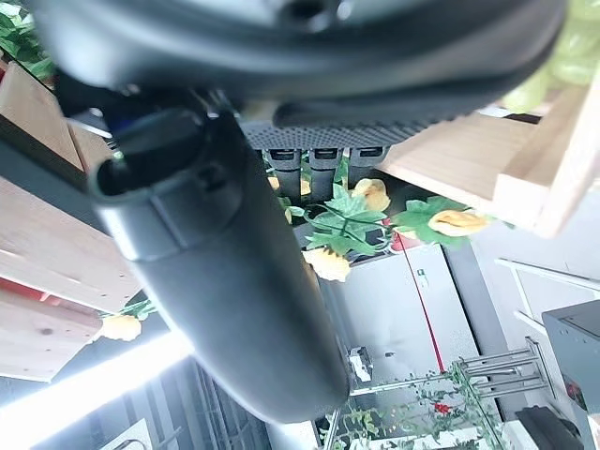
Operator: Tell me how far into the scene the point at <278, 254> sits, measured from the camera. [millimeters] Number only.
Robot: 65
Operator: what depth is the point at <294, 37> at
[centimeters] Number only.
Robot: 4.8
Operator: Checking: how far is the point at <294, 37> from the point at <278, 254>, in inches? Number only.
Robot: 1.7
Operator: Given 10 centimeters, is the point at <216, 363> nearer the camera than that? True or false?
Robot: True.
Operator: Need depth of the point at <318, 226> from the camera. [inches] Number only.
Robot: 7.1
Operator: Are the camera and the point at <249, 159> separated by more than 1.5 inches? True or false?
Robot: True.
